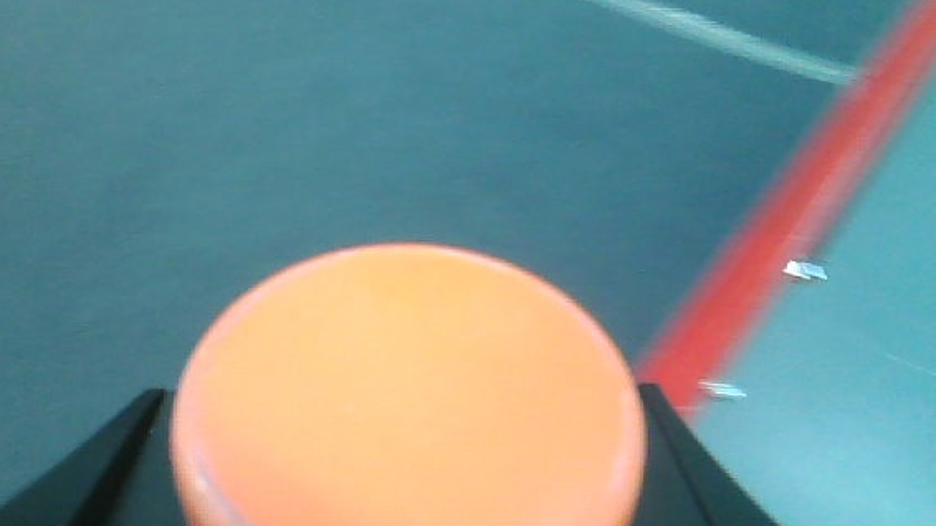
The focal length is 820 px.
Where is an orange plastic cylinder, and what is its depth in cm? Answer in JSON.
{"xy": [407, 411], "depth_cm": 8.2}
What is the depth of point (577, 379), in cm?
8.6
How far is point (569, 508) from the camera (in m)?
0.07
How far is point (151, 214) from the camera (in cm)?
48.6
